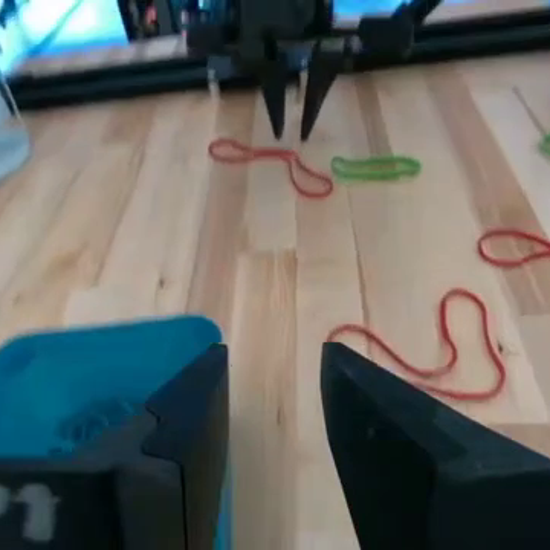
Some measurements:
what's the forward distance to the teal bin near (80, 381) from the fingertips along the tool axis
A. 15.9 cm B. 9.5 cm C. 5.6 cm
A
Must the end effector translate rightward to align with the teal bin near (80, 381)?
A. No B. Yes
A
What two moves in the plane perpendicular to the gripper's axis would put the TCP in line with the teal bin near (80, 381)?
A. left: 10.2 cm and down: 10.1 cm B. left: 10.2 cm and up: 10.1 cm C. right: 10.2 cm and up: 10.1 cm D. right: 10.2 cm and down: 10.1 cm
A
